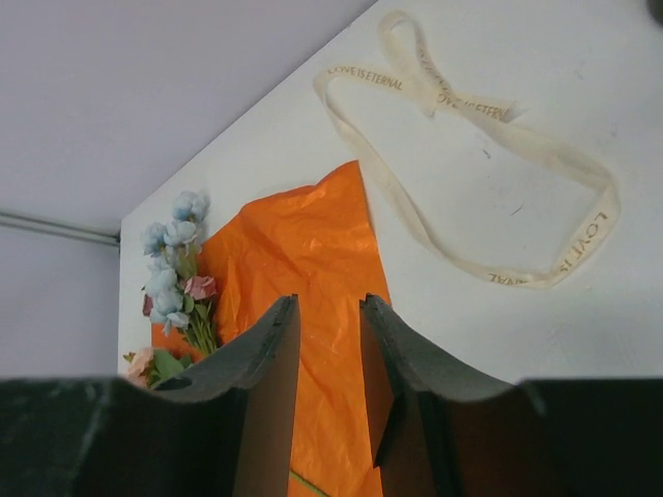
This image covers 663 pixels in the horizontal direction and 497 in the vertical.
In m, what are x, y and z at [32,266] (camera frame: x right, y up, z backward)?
(-0.637, -0.027, -0.849)

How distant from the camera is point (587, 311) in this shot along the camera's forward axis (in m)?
0.32

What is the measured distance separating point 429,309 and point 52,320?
81.7 cm

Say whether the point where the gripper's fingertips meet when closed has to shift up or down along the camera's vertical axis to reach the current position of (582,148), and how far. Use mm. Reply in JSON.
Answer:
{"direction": "up", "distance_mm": 107}

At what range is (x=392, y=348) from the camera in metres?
0.09

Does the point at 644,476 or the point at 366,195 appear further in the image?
the point at 366,195

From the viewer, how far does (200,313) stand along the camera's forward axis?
612 millimetres

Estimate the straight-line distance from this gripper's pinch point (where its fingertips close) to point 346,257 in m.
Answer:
0.32

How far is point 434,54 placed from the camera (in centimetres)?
45.8

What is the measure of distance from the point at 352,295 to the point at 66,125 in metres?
0.56

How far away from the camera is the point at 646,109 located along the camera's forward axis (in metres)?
0.32

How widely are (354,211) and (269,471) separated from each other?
1.347 ft

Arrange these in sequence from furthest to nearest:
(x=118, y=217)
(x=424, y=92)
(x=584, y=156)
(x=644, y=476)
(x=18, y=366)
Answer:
(x=118, y=217)
(x=18, y=366)
(x=424, y=92)
(x=584, y=156)
(x=644, y=476)

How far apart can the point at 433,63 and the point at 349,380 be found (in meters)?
0.37

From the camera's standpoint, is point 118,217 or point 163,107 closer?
point 163,107

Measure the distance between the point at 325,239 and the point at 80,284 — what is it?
2.333 feet

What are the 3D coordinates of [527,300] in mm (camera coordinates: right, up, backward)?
(168, -40, -347)

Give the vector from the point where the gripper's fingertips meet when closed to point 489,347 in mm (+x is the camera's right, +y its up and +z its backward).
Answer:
(142, -66, -211)

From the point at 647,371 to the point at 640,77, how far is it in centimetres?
23.0

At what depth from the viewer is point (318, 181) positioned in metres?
0.54

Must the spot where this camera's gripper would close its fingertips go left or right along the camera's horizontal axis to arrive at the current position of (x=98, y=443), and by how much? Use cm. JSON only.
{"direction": "left", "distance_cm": 1.7}

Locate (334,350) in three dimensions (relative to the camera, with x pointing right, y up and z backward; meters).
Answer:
(0.002, -0.111, -0.466)

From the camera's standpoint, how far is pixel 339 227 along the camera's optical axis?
48.2 centimetres

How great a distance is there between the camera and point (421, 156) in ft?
1.46

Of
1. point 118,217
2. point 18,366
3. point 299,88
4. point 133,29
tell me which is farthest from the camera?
point 118,217

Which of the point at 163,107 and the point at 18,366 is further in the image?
the point at 18,366

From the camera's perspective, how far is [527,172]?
36.7cm
